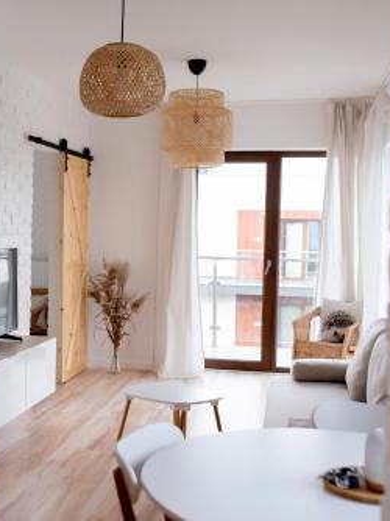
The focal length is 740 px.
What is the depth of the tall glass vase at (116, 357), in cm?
714.1
